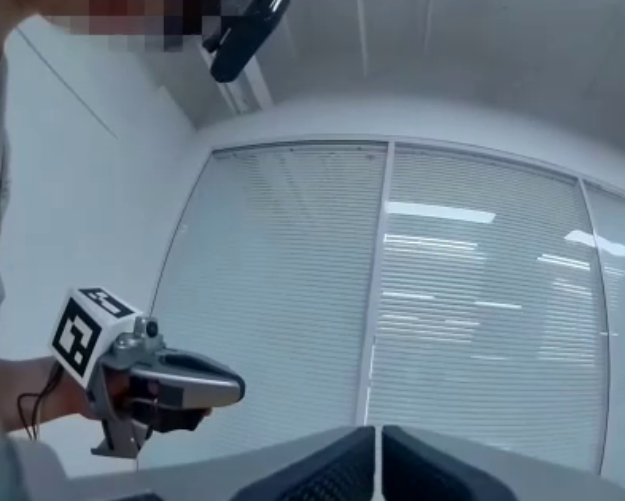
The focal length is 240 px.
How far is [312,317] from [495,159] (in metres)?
1.218

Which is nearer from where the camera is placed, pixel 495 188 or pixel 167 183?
pixel 495 188

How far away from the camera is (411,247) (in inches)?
36.68

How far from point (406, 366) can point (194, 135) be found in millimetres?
1983

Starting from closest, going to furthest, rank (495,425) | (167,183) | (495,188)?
(495,425) < (495,188) < (167,183)

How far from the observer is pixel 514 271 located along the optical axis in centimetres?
76.5

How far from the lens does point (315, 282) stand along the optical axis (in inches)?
38.19

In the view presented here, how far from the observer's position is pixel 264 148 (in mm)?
1433

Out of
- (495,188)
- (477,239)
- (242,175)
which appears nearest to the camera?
(477,239)

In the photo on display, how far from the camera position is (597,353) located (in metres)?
0.486

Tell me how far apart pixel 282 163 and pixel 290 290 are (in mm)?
726

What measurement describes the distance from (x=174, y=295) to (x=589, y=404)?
6.409ft

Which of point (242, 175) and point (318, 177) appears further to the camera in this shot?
point (242, 175)

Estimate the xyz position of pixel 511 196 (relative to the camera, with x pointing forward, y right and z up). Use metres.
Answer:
(0.921, 0.923, 0.317)

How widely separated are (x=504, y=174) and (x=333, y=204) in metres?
0.891

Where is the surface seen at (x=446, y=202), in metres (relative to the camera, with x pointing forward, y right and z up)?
(0.986, 0.585, 0.241)

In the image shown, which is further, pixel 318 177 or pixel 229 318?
pixel 318 177

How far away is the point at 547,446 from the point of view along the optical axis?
41.2 centimetres

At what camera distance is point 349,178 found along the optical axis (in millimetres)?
1172

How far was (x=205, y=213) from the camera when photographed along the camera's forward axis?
1.317 metres

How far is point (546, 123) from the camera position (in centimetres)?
107.9

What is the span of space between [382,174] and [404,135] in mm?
293

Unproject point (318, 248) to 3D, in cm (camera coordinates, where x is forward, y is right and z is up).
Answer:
(103.5, 2.6, 0.8)
